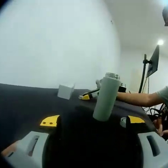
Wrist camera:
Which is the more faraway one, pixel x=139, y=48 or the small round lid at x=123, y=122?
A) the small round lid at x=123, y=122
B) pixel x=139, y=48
B
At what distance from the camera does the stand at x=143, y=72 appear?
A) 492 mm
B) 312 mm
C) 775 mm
C
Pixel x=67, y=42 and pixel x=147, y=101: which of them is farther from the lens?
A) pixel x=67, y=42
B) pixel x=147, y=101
A
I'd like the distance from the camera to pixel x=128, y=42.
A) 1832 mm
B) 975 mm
A
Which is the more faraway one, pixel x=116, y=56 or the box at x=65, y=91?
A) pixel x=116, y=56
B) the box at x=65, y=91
A
